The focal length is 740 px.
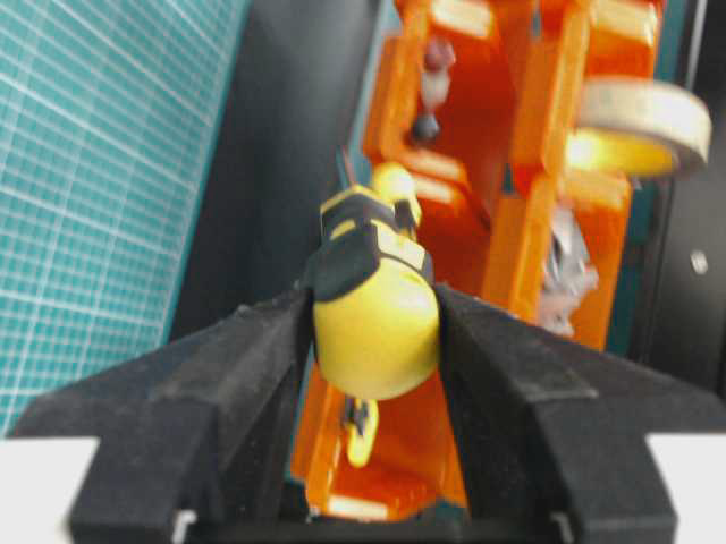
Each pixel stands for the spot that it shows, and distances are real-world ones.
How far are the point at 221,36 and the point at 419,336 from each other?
0.41 metres

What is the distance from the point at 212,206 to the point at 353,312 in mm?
415

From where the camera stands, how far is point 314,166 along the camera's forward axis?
704 millimetres

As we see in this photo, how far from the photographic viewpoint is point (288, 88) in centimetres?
61.4

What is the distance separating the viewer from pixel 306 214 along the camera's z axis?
0.71 m

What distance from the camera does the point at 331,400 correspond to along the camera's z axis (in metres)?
0.44

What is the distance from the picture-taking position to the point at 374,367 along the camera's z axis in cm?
14.4

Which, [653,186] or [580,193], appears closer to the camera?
[580,193]

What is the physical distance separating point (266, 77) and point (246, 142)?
5.3 centimetres

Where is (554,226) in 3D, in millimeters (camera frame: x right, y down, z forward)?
(119, -35, 449)

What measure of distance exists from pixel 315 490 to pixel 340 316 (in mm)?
304

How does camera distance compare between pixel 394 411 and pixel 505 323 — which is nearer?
pixel 505 323

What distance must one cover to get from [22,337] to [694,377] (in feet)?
1.58

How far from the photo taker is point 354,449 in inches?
15.63

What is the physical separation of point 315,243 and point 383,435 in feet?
0.80

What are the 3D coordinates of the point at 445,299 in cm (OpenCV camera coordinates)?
(1.6, 0.3, 14.0)

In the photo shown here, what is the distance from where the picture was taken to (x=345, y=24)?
2.281 ft

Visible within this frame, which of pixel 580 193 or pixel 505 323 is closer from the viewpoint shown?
pixel 505 323

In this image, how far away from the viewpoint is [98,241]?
0.42 metres

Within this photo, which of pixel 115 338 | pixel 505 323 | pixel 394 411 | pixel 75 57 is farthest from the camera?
pixel 394 411

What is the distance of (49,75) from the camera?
355 mm

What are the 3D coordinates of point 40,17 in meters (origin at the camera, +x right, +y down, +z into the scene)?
(-0.147, -0.123, 0.340)

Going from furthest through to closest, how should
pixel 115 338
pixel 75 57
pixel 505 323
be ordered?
pixel 115 338 → pixel 75 57 → pixel 505 323
